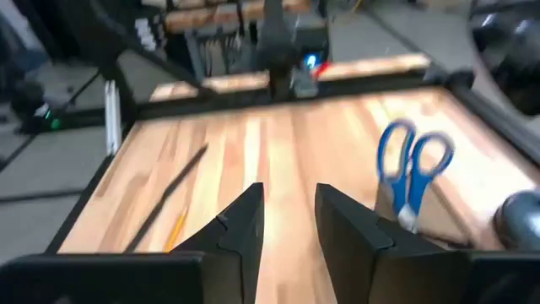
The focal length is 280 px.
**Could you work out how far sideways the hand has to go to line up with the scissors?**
It comes to 13.9cm to the right.

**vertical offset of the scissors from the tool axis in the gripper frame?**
Around 9.9cm down, I think.

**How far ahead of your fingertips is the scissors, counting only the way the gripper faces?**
15.8cm more.

